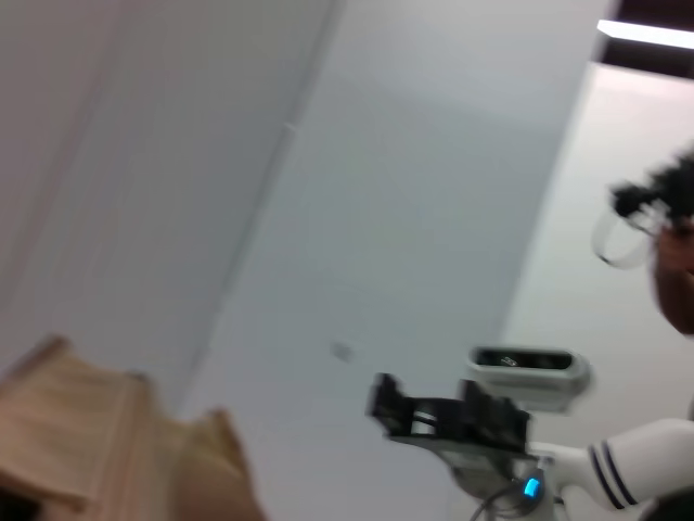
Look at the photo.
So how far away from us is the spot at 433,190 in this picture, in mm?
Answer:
Looks like 968 millimeters.
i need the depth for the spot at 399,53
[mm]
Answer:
I'd estimate 1007 millimeters.
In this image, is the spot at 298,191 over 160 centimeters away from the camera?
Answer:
no
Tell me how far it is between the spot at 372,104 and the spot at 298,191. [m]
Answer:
My estimate is 0.172 meters.
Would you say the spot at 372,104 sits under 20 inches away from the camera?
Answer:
no
